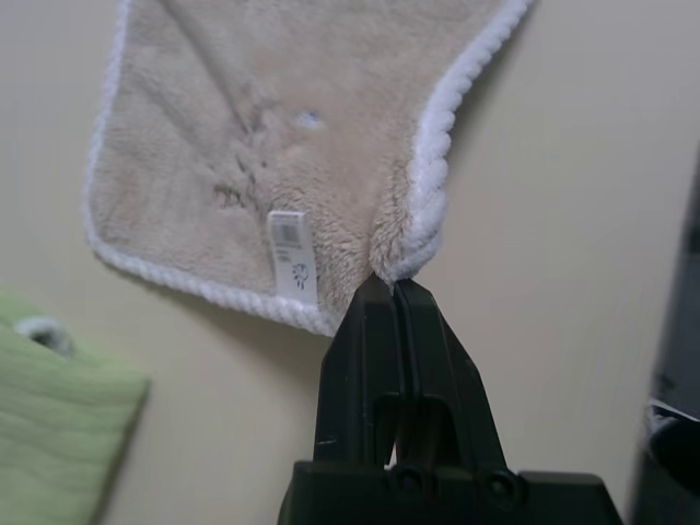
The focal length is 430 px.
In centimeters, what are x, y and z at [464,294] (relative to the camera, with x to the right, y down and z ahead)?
(5.1, 1.4, 19.5)

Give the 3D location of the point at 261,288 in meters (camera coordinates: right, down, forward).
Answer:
(-0.040, 0.011, 0.196)

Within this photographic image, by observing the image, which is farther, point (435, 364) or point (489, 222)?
point (489, 222)

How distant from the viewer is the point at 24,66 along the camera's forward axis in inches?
10.55

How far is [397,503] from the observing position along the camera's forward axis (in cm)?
5.8

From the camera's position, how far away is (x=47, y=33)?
265 millimetres

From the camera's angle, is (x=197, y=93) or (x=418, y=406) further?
(x=197, y=93)

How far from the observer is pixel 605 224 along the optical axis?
0.602 ft

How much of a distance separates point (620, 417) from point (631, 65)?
150 mm

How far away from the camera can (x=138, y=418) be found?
0.222 metres

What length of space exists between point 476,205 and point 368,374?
0.443ft

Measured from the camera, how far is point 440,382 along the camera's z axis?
82 millimetres

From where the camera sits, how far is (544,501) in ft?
0.194

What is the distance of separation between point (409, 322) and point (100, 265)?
20.9 cm

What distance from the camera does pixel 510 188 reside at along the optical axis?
0.636 feet

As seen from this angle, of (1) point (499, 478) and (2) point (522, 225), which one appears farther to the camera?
(2) point (522, 225)

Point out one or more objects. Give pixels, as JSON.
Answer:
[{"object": "white label", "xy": [293, 257]}]

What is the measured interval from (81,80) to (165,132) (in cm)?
8.9
